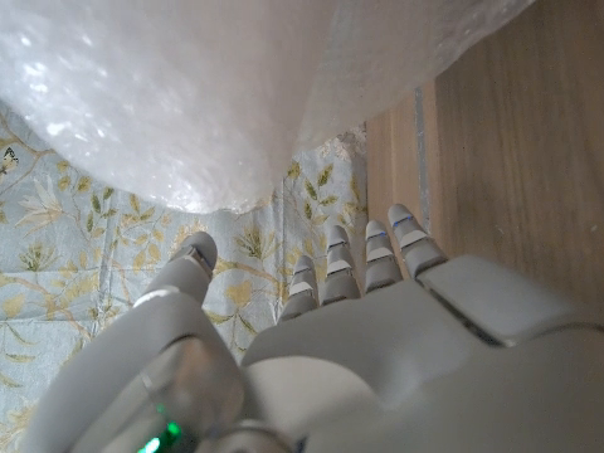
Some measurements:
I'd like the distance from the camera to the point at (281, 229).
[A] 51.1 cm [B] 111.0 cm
A
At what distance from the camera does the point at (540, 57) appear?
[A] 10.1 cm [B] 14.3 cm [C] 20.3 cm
B
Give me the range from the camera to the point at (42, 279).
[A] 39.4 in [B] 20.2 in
B
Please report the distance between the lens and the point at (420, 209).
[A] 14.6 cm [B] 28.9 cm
B
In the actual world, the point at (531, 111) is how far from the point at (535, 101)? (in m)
0.004 m
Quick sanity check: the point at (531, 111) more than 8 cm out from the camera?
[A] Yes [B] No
A
